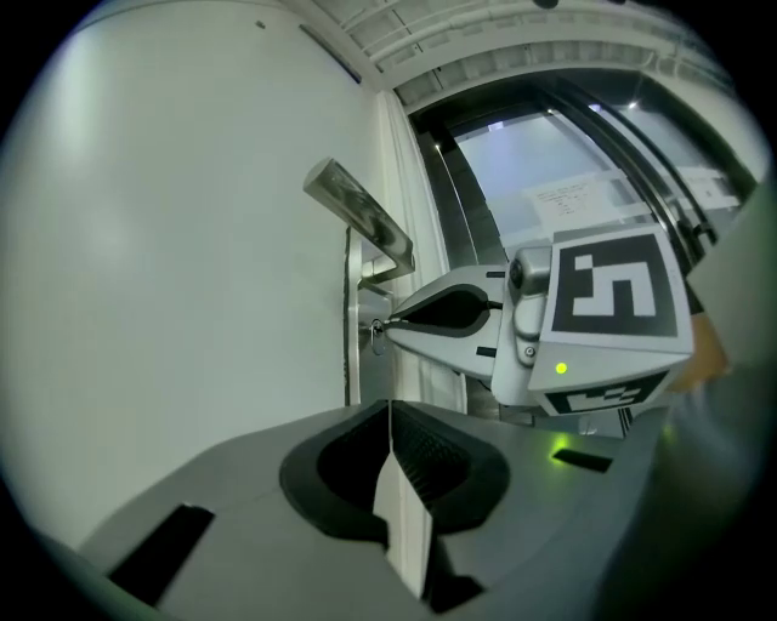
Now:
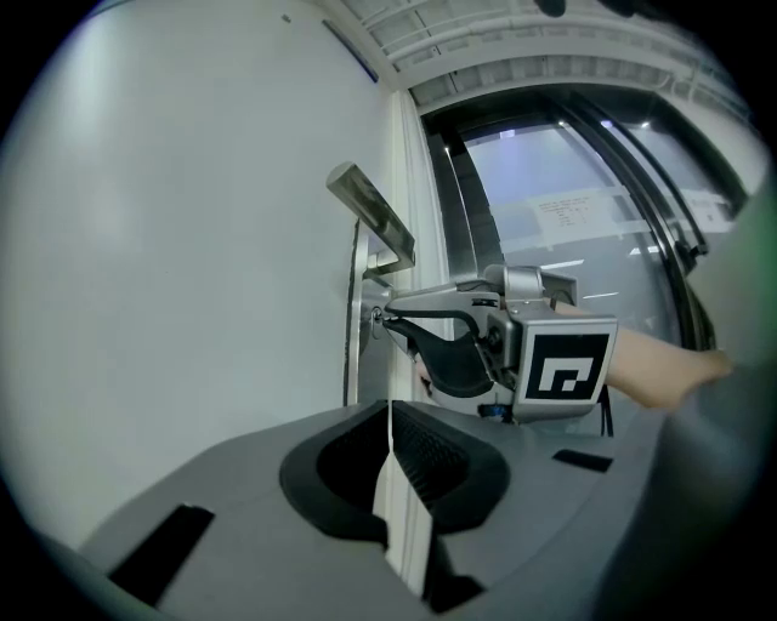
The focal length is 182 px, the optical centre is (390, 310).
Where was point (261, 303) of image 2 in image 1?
[248, 328]
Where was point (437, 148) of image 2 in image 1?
[428, 146]
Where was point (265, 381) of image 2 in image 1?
[260, 412]
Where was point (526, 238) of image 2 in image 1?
[526, 230]
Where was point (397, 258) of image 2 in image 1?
[395, 265]
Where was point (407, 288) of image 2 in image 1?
[408, 293]
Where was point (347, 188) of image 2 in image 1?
[331, 192]
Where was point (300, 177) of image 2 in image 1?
[283, 186]
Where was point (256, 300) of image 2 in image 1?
[242, 325]
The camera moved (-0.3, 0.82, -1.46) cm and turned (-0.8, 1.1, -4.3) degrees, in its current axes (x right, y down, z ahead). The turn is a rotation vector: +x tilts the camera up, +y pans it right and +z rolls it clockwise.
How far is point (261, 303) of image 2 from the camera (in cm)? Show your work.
Same point in image 1: (248, 328)
Lens distortion: too large to triangulate
Estimated depth ~ 11.2 cm
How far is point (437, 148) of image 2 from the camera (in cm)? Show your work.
Same point in image 1: (428, 146)
Lens distortion: too large to triangulate
Estimated depth ~ 78.2 cm
